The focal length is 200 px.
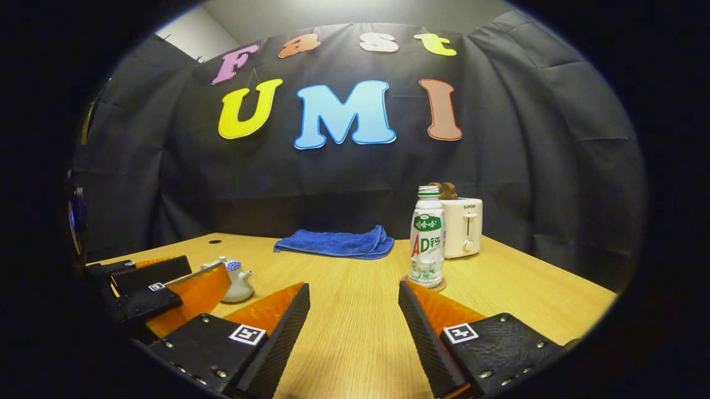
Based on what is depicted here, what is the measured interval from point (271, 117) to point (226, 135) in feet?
0.72

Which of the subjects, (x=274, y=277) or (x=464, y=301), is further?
(x=274, y=277)

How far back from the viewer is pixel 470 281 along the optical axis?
0.30m

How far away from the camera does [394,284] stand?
1.095ft

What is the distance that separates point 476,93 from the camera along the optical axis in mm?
610

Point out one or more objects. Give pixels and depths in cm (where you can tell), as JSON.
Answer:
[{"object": "water bottle", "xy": [427, 237]}, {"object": "white toaster", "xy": [464, 226], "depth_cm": 40.6}, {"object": "folded blue towel", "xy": [335, 244], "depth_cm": 53.1}]

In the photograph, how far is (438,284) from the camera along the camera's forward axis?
11.91 inches

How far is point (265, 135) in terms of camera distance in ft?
2.08

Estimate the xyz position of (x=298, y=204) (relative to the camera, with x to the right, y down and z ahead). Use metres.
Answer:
(-0.200, 0.018, 0.667)

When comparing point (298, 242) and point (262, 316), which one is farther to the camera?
point (298, 242)

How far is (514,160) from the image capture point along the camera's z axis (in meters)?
0.57

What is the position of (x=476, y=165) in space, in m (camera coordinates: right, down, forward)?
(0.464, -0.147, 0.632)

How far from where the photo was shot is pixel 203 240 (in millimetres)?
585

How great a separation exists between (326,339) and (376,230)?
44.8cm

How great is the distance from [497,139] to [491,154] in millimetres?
84

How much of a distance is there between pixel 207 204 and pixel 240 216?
0.18 meters

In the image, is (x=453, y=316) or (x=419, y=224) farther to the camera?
(x=419, y=224)

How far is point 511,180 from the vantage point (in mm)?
574
